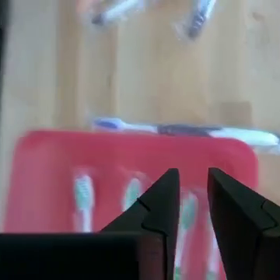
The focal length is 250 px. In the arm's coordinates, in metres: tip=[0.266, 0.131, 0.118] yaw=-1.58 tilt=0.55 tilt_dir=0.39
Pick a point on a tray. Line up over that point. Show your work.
Tray: pixel (107, 193)
Where the gripper would land: (218, 178)
Offset right in the picture ≈ -0.106 m
Offset up in the picture ≈ -0.016 m
Picture right, in the arm's axes = (cos(yaw), sin(yaw)) = (cos(-1.58), sin(-1.58)) = (-0.009, -1.000)
Picture up, in the arm's axes = (-sin(yaw), cos(yaw)) = (1.000, -0.009)
Move = offset right × picture right + offset up × picture up = -0.106 × (-0.009, -1.000) + (-0.016) × (1.000, -0.009) = (-0.015, 0.106) m
New position = tip + move = (0.266, 0.131) + (-0.015, 0.106) = (0.251, 0.237) m
Length of the move = √((-0.015)² + 0.106²) = 0.107 m
Lined up to begin with (within 0.02 m)? 0.107 ≥ 0.02, so no
